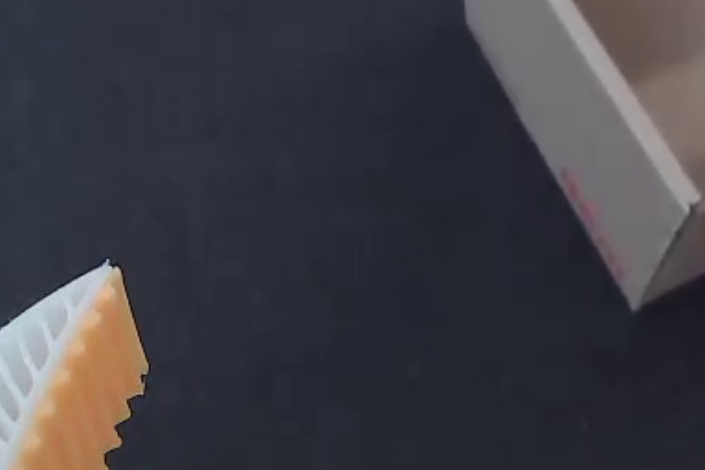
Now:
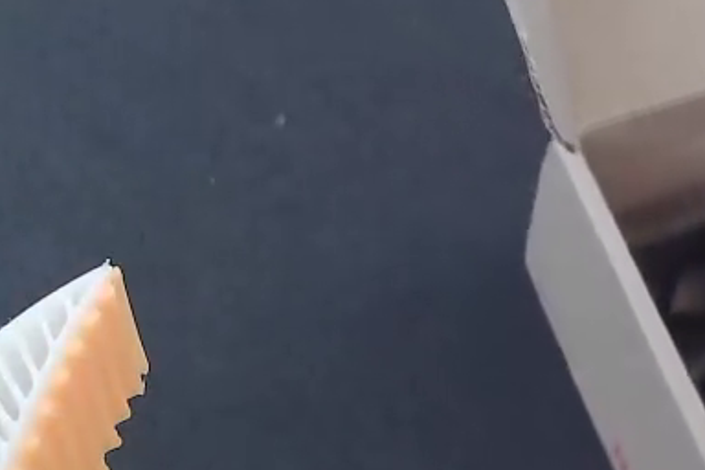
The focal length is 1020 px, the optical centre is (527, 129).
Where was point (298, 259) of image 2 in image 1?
[256, 42]
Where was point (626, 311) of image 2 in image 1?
[547, 10]
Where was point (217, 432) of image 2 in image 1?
[189, 208]
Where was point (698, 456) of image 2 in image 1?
[627, 131]
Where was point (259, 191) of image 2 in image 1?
out of view
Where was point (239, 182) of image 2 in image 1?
out of view
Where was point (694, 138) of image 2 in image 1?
out of view
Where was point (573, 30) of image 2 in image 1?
out of view
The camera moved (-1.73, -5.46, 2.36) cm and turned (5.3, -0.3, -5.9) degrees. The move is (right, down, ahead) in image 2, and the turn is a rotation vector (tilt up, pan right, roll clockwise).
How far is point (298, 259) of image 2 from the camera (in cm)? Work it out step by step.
Same point in image 1: (256, 42)
Lens distortion: too large to triangulate
Depth ~ 34.8 cm
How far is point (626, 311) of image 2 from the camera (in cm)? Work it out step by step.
Same point in image 1: (547, 10)
Lens distortion: small
With the camera's turn undone = (547, 10) rotated by (-5.3, 0.3, 5.9) degrees = (559, 108)
Shift in y = 108 - 311 = -203 px
Pixels from centre = 108 - 129 = -21 px
Depth = (focal length * move down - pixels from centre * move ahead) / shift = (1020 * (-5.46) - (-21) * 2.36) / (-203) = (-5569.2 - (-49.56)) / (-203) = -5519.64 / (-203) = 27.2 cm
